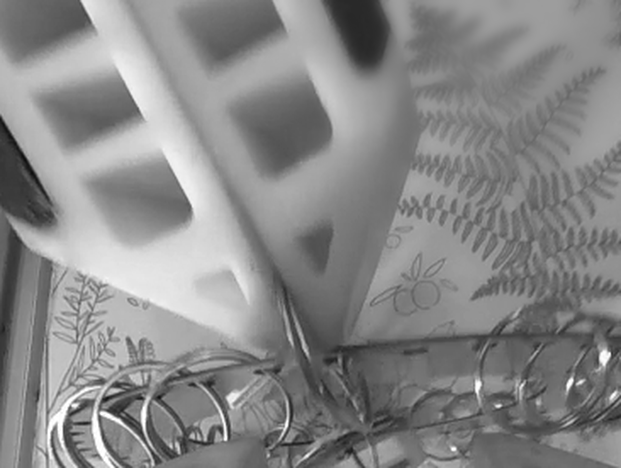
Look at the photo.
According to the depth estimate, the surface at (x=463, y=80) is 27.5 centimeters from the camera.
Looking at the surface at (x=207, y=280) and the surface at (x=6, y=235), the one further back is the surface at (x=6, y=235).
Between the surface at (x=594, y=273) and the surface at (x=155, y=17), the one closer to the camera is the surface at (x=155, y=17).
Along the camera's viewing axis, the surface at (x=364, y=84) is 7.6 centimeters out.
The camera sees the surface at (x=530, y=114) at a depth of 26.3 centimeters.
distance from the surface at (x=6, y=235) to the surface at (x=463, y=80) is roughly 20.5 centimeters
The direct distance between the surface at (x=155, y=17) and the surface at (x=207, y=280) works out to 3.1 centimeters.
